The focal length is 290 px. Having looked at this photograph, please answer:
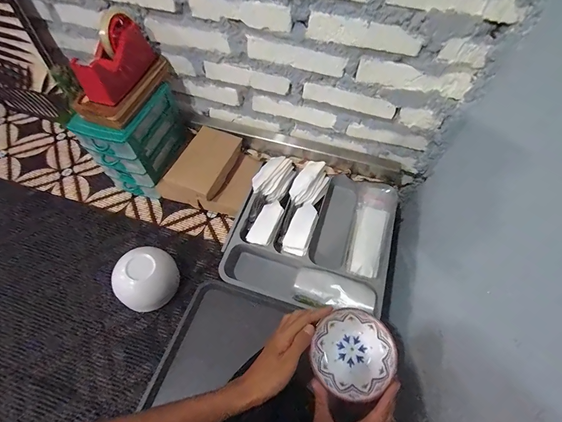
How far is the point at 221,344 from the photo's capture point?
564 millimetres

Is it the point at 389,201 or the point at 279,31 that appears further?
the point at 389,201

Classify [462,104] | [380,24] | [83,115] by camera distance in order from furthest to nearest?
[83,115] > [462,104] > [380,24]

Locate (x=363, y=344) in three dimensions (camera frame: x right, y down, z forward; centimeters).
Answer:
(12.9, 20.7, 45.3)

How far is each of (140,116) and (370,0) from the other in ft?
1.586

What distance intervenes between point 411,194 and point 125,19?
74.9 cm

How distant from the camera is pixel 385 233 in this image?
2.007 ft

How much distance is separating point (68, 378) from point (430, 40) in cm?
85.1

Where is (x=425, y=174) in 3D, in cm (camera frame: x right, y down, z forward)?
(33.8, -8.5, 67.9)

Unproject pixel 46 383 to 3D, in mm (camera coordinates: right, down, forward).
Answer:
(-417, 305, 516)

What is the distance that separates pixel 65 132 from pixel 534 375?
3.658 feet

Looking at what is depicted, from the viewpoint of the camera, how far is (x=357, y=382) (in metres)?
0.425

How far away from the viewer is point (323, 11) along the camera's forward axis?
482 mm

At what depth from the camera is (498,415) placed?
0.292m

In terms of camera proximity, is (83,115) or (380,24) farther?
(83,115)

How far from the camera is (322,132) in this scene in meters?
0.693

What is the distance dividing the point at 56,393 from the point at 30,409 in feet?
0.117

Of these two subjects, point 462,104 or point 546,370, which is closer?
point 546,370

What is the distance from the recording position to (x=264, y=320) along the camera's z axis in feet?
1.894

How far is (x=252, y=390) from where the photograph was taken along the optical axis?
0.370 metres

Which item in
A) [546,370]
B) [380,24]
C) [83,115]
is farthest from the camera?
[83,115]

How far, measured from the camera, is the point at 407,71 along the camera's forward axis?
516 millimetres

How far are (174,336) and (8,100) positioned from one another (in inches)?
36.37
